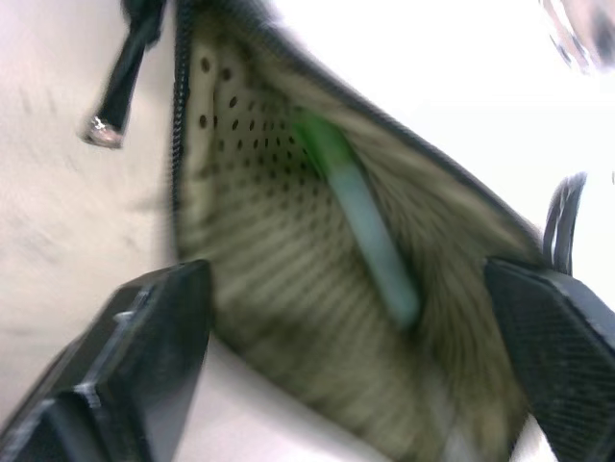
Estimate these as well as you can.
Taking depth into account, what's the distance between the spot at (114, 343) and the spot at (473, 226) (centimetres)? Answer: 8.4 cm
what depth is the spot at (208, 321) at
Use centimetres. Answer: 9.6 cm
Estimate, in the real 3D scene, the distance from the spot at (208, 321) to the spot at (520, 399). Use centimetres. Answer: 7.9 cm
